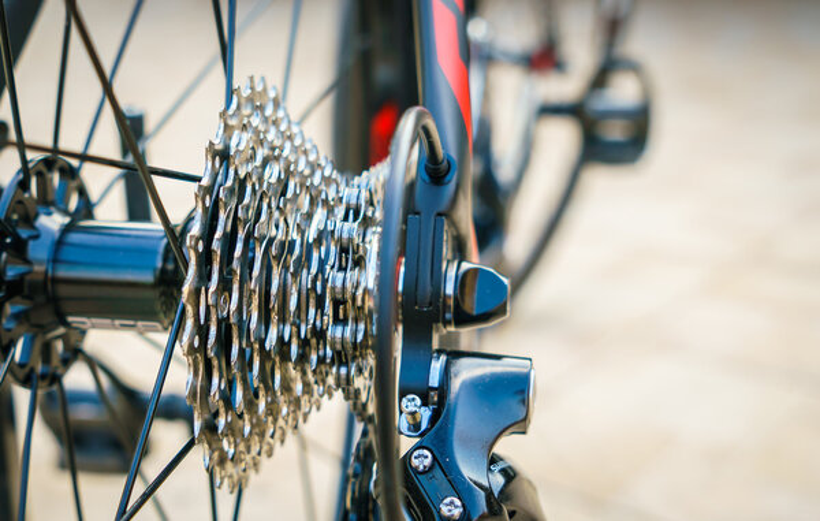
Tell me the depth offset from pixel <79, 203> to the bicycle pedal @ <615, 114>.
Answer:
Along the optical axis, the bicycle pedal @ <615, 114> is offset behind pixel <79, 203> by 0.442 m.
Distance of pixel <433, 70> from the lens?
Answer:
The distance from the camera to pixel <433, 70> is 0.518 m.
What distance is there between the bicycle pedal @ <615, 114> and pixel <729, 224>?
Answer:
The bicycle pedal @ <615, 114> and pixel <729, 224> sit about 0.409 m from each other.
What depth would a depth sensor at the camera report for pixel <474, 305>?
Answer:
Pixel <474, 305> sits 0.457 m from the camera.
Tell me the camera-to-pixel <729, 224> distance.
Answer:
The depth of pixel <729, 224> is 1.358 m.
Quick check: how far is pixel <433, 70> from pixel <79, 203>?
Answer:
Going straight from pixel <433, 70> to pixel <79, 203> covers 0.146 m.
